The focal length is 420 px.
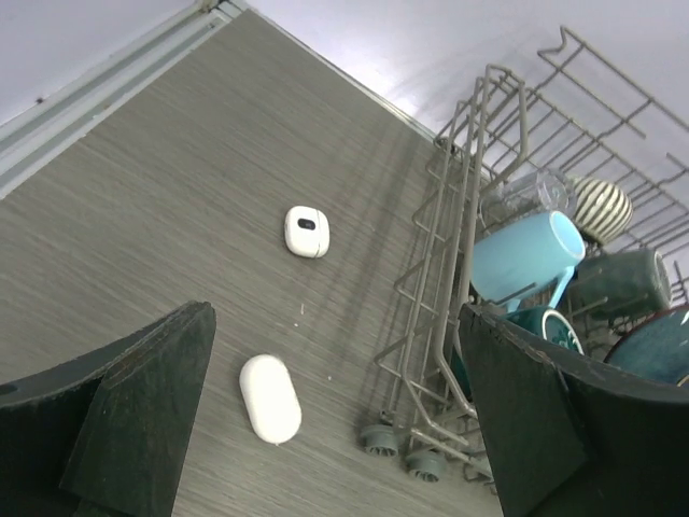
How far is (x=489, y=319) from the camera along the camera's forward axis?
121 mm

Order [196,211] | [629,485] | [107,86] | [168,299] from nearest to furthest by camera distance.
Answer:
[629,485]
[168,299]
[196,211]
[107,86]

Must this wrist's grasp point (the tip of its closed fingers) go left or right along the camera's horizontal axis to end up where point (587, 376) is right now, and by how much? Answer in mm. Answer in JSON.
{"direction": "right", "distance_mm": 50}

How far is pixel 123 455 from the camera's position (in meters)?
0.087

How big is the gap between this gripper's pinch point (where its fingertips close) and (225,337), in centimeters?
22.0

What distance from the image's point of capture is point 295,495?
0.313 meters

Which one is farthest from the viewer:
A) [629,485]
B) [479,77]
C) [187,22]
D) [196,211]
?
[479,77]

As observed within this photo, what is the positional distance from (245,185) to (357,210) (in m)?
0.132

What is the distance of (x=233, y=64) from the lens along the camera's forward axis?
1.648 feet

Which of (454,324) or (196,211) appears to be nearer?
(196,211)

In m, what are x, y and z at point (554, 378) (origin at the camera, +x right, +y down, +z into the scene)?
(0.041, 0.023, 0.083)

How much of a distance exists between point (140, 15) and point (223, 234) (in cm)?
29.9

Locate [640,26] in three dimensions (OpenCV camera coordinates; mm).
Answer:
(347, -276, 493)

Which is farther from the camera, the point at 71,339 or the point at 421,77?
the point at 421,77

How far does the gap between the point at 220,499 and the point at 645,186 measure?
681 millimetres

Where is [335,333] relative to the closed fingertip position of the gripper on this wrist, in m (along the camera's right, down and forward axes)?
(-0.006, 0.050, 0.247)

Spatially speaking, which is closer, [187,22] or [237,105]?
[237,105]

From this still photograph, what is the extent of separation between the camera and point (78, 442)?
0.237ft

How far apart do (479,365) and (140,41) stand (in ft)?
1.761

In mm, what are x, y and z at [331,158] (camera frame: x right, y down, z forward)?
(-18, -122, 508)

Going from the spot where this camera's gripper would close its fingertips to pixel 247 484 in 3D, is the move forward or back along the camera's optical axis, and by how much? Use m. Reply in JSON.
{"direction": "forward", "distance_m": 0.152}

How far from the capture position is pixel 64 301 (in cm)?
29.7

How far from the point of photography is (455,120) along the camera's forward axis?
2.068ft

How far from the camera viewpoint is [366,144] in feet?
1.820

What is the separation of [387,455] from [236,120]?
36.9 cm

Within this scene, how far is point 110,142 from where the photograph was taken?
373mm

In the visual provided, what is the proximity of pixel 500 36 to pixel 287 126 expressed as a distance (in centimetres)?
30.4
